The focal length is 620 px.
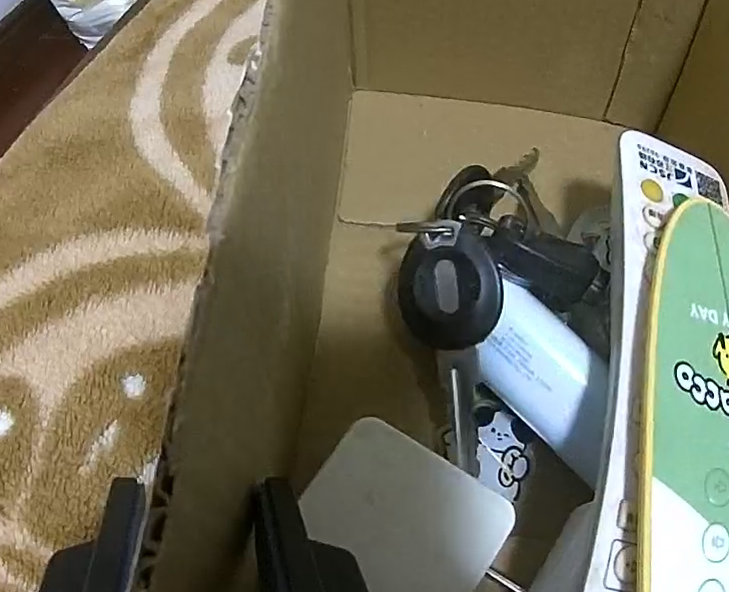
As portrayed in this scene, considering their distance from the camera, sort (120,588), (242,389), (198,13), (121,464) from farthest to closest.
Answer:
1. (198,13)
2. (121,464)
3. (242,389)
4. (120,588)

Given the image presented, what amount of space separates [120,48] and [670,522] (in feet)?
1.10

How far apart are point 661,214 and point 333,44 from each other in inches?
4.19

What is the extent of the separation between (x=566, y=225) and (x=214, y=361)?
0.17 meters

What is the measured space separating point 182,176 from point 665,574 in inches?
8.70

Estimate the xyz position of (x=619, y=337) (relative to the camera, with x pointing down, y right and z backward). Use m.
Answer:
(0.009, 0.062, -0.139)

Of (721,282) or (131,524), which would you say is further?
(721,282)

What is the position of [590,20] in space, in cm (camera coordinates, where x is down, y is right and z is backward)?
(-10.0, 8.9, -20.3)

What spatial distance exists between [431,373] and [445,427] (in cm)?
1.7

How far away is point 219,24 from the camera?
311 millimetres

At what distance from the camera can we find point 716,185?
6.64 inches

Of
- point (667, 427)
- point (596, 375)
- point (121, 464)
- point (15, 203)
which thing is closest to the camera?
point (667, 427)

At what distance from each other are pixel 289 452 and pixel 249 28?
9.30 inches

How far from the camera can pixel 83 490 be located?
0.18 m

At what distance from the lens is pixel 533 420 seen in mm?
160

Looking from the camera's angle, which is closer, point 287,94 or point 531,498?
point 287,94

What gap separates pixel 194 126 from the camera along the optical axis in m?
0.26

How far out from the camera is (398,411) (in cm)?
18.0

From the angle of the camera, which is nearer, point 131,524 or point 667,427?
point 131,524

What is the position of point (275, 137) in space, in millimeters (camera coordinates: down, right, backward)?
(-29, -15, -111)

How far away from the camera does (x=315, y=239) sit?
17.1 centimetres

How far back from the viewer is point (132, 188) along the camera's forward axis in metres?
0.24

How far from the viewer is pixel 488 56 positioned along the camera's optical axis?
22.5cm
